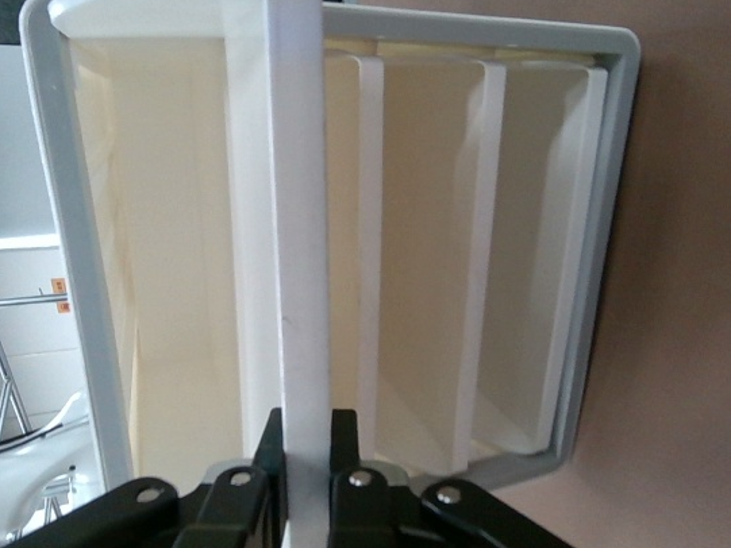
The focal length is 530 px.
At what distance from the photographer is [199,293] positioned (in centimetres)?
28.4

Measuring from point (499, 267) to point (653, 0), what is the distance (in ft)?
0.568

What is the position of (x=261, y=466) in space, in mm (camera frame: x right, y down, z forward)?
(-25, 47, 127)

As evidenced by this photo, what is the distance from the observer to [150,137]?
24.5cm

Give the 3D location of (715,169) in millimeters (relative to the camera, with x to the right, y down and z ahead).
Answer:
(169, -51, 256)

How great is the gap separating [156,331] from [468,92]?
210mm

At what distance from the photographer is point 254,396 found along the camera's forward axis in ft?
0.908

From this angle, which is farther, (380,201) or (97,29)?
(380,201)

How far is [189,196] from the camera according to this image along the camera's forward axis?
26.2 cm

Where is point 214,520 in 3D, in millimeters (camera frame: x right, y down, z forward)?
(-28, 46, 98)

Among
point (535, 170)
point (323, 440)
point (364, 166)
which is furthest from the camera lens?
point (535, 170)

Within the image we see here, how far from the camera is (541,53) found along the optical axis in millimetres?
262

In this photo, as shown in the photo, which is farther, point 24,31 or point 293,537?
point 24,31

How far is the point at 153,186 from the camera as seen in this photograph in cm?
25.5

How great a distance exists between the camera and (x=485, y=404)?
0.393 meters

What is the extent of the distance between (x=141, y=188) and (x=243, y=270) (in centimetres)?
6.5

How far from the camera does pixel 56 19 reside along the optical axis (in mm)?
168

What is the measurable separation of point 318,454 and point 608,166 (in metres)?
0.246

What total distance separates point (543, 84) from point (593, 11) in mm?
70

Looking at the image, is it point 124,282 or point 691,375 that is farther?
point 691,375

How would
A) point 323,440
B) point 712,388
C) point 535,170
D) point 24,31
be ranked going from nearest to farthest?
1. point 323,440
2. point 24,31
3. point 712,388
4. point 535,170

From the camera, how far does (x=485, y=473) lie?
35.1 centimetres

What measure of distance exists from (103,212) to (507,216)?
23.5 centimetres
